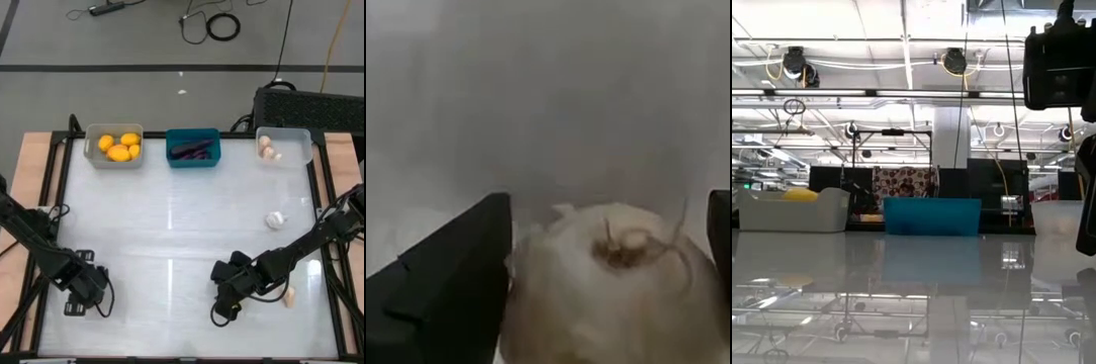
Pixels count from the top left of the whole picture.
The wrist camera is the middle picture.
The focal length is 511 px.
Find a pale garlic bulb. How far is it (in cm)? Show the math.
Location: (617, 301)
Edges: (507, 306), (729, 306)
Size in the image = 729 - 507 = 222 px
True size ≈ 4.1 cm
Distance from the camera = focal length × true size / size in the image = 511 × 4.1 / 222 = 9.4 cm
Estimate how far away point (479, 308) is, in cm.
8.3
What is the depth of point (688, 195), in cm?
11.9
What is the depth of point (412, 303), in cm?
6.1
